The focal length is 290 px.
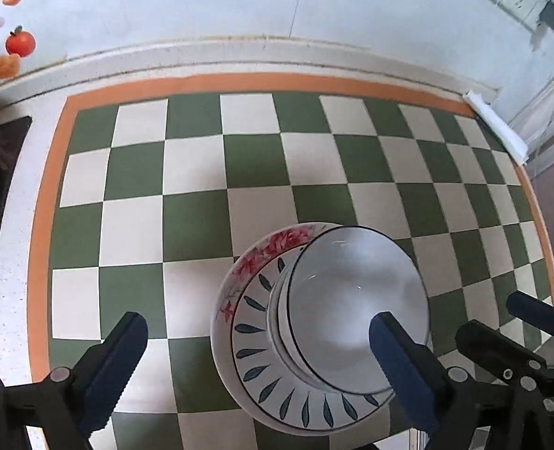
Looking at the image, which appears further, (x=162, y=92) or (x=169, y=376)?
(x=162, y=92)

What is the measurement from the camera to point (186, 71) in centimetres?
38.8

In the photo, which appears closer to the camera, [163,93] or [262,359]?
[262,359]

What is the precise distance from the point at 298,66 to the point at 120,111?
0.962 ft

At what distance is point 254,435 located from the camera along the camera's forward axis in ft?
0.759

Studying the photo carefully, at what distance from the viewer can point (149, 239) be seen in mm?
288

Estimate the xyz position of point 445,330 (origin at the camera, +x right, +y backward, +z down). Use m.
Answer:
(0.222, -0.307, 0.134)

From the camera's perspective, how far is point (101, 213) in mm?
289

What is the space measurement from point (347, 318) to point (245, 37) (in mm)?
421

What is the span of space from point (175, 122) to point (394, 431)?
18.87 inches

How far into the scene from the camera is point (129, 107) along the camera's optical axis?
349 millimetres

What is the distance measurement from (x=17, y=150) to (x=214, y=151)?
1.062ft

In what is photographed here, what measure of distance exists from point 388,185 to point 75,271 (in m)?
0.404

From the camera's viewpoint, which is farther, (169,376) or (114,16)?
(114,16)

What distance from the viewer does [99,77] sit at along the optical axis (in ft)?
1.196

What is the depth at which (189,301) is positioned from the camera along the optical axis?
272 mm

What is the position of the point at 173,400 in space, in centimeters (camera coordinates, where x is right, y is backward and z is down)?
(-10.0, -23.1, 17.4)

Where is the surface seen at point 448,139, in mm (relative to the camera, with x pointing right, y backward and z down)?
(311, -433, -154)

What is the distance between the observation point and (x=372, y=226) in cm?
33.9

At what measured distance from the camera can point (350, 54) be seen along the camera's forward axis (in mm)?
423

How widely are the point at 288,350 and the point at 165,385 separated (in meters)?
0.159

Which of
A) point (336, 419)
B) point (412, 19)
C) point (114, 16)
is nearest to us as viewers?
point (336, 419)

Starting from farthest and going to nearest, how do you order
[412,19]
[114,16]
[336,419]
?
[412,19]
[114,16]
[336,419]
